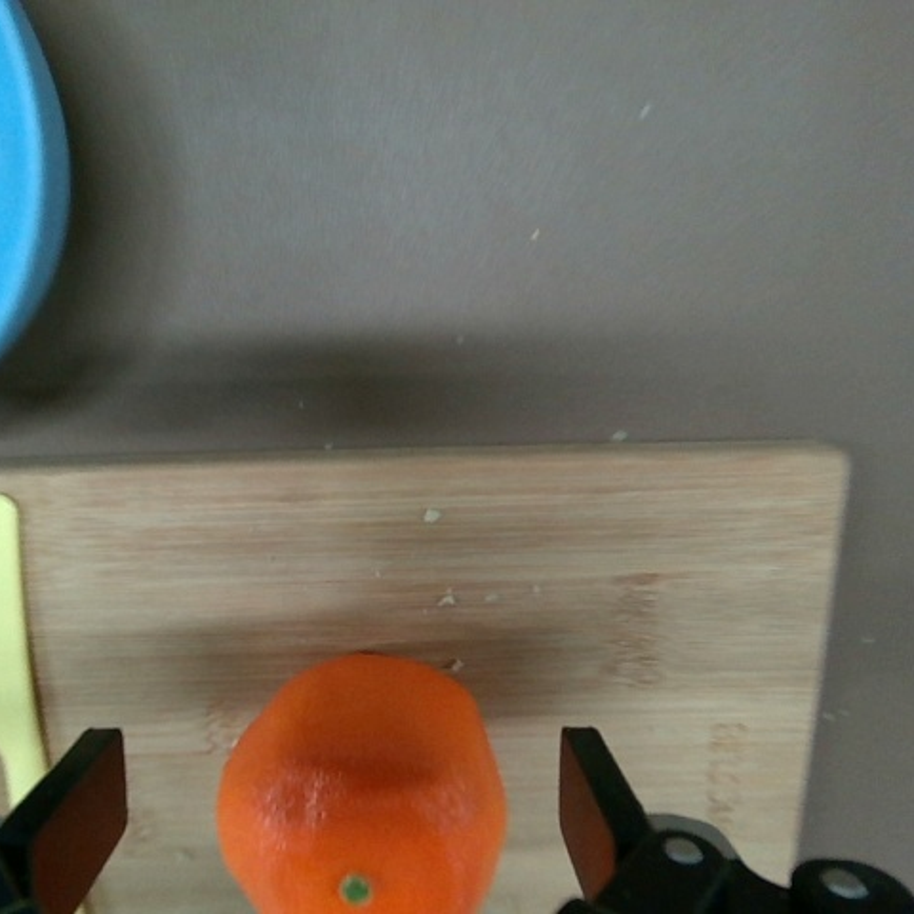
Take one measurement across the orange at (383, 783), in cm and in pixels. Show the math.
Physical size ≈ 6.9 cm
Edges: (221, 783), (501, 783)
Size in pixels = 501 - 221 = 280 px
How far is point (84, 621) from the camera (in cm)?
21.3
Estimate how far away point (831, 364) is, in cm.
20.7
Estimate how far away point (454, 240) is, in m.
0.20
